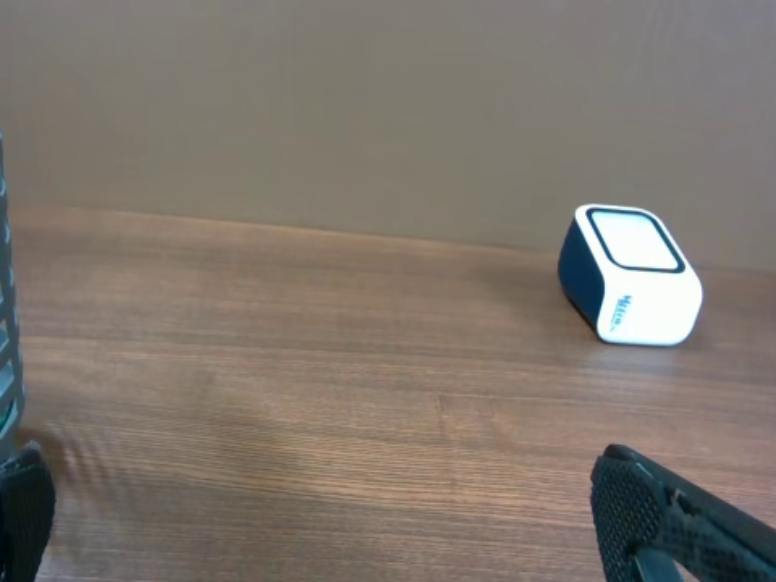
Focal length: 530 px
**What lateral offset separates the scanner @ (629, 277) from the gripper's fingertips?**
Approximately 25.9 cm right.

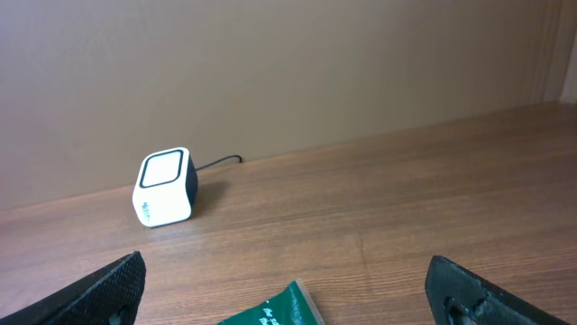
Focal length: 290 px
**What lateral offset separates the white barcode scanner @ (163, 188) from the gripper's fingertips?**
Approximately 19.6 cm left.

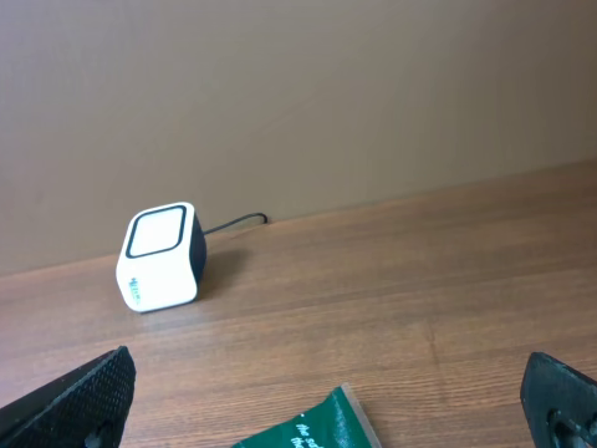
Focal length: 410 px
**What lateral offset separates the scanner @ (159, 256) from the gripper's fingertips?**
Approximately 19.7 cm left.

